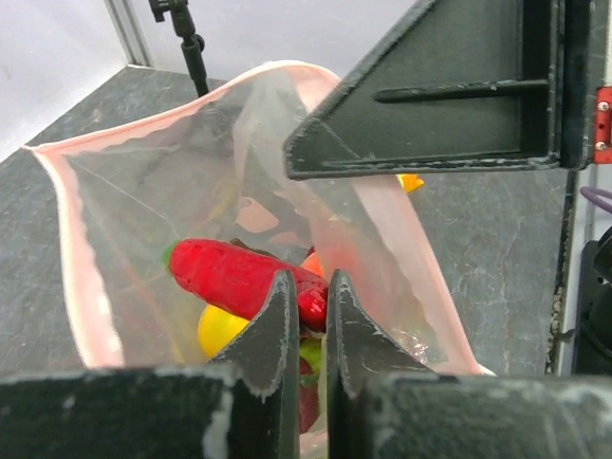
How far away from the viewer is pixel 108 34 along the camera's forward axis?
0.764 metres

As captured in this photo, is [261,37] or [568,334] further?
[261,37]

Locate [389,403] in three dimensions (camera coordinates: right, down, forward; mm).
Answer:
(6, 13, 33)

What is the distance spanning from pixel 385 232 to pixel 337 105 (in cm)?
4.5

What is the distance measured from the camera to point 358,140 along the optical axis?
141 millimetres

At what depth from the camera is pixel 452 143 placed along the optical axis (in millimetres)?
139

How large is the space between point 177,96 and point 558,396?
739 millimetres

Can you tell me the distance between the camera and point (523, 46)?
13.0 centimetres

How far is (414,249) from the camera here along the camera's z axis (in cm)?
14.9

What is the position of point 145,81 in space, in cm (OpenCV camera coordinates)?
(-25.9, -23.9, 74.4)

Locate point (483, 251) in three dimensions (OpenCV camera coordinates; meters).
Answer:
(0.181, 0.022, 0.459)

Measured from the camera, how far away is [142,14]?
753mm

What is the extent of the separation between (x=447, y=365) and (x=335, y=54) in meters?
0.578

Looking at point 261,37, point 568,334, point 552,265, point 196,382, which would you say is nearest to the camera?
point 196,382

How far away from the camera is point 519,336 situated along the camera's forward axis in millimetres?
395

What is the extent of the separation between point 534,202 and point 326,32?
0.360 m

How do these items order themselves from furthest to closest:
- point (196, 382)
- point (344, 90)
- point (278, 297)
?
point (344, 90) > point (278, 297) > point (196, 382)

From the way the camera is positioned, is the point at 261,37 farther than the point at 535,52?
Yes

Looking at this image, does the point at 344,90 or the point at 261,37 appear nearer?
the point at 344,90

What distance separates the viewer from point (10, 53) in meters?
0.631

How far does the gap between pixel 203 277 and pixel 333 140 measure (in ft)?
0.227

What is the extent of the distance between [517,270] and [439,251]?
0.077 m

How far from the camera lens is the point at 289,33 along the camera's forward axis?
2.167ft
